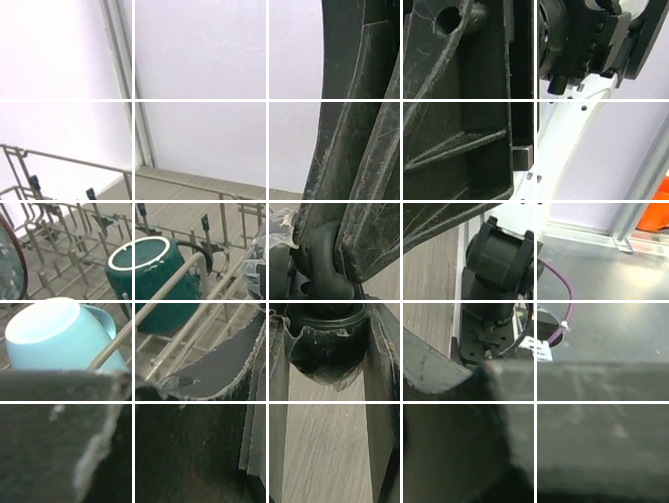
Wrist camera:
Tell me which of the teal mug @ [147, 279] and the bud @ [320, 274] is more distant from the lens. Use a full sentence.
Out of the teal mug @ [147, 279] and the bud @ [320, 274], the one further from the camera is the teal mug.

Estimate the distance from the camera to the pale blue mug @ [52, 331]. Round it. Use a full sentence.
The pale blue mug @ [52, 331] has a depth from the camera of 0.34 meters.

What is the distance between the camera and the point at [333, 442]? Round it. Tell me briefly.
The depth at the point at [333, 442] is 0.42 meters.

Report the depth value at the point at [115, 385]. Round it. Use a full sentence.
In camera coordinates, the point at [115, 385] has a depth of 0.04 meters.

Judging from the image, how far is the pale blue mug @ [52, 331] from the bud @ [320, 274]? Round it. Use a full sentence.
distance from the pale blue mug @ [52, 331] to the bud @ [320, 274] is roughly 0.33 meters

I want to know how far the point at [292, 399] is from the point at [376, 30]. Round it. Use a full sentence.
The straight-line distance between the point at [292, 399] and the point at [376, 30] is 0.40 meters.

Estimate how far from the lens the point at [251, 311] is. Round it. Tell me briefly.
The depth at the point at [251, 311] is 0.57 meters.

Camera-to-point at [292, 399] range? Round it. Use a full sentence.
The photo places the point at [292, 399] at a depth of 0.46 meters.

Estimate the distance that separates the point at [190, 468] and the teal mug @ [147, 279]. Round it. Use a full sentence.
Measured in 3D, the distance from the point at [190, 468] to the teal mug @ [147, 279] is 0.43 meters.

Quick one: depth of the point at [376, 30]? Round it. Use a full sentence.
Seen from the camera, the point at [376, 30] lies at a depth of 0.14 meters.

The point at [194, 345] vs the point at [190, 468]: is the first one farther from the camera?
Yes

